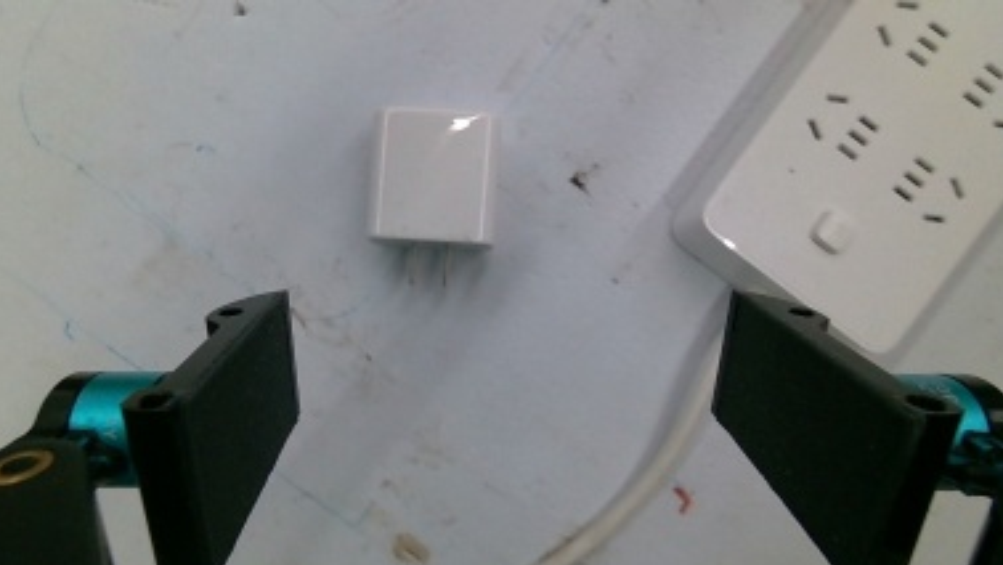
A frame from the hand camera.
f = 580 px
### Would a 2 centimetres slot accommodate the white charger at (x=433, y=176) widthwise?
No.

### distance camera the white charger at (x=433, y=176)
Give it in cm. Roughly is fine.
About 21 centimetres.

